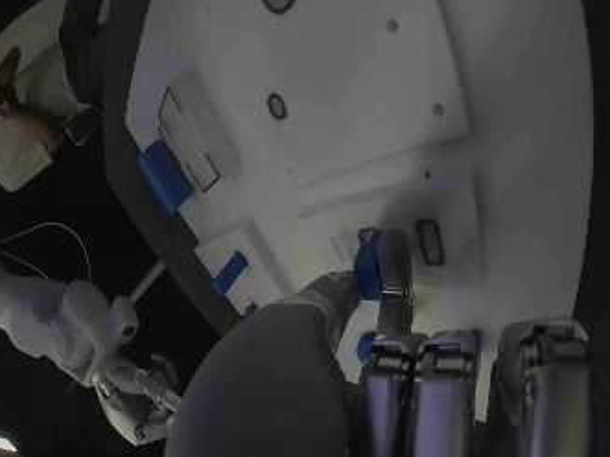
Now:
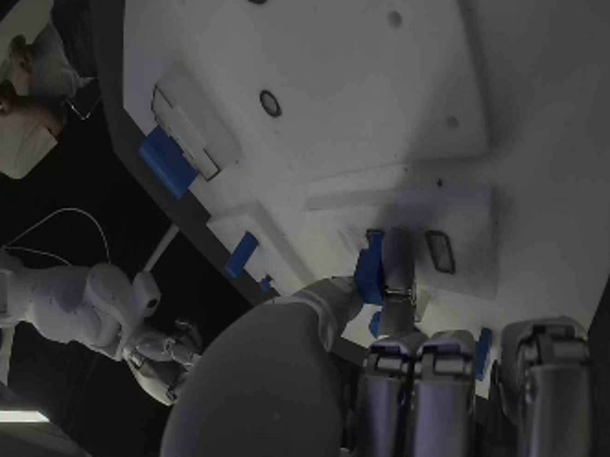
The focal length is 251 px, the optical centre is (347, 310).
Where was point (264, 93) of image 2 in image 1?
[272, 96]
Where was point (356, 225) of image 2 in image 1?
[349, 227]
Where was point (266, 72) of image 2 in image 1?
[277, 79]
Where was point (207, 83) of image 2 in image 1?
[215, 94]
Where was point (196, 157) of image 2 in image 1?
[195, 167]
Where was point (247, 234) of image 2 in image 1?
[236, 254]
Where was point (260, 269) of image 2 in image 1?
[245, 296]
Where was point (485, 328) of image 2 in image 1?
[474, 329]
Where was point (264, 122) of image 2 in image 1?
[269, 126]
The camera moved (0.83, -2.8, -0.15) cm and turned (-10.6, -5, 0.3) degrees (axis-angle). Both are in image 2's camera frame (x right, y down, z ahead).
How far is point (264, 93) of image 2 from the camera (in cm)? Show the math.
In image 1: (272, 96)
Lens distortion: too large to triangulate
Estimated depth ≈ 9.8 cm
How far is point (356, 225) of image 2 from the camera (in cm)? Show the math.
In image 1: (349, 227)
Lens distortion: too large to triangulate
Estimated depth ≈ 14.0 cm
